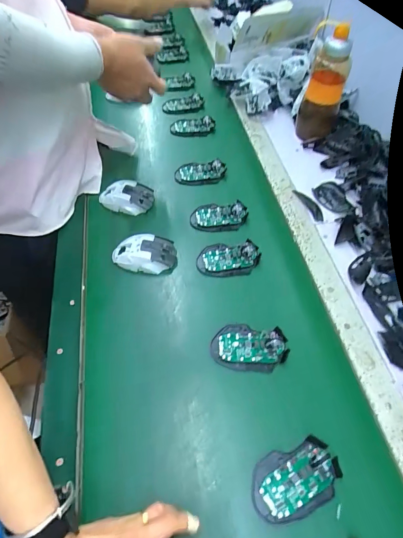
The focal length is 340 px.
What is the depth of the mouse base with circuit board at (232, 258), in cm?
61.9
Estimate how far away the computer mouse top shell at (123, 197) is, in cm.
70.6
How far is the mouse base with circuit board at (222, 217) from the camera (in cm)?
68.5
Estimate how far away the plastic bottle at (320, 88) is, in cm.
76.9
